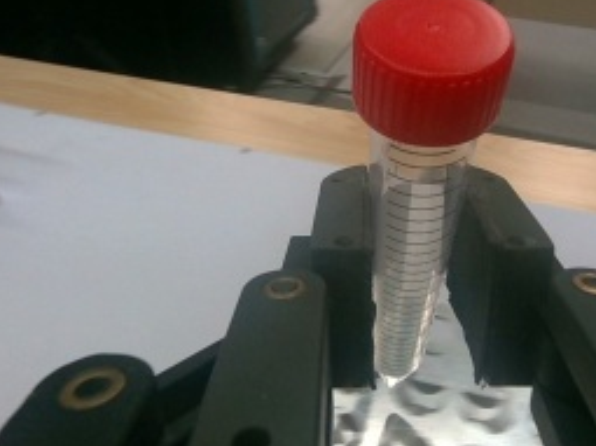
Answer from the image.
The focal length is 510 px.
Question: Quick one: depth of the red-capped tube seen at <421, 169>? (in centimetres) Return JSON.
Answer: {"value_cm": 6.8}

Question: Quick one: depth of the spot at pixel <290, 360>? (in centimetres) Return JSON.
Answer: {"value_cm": 6.0}

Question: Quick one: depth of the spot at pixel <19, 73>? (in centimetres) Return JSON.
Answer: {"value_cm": 57.7}

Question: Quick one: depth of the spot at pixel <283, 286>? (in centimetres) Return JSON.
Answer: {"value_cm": 7.6}

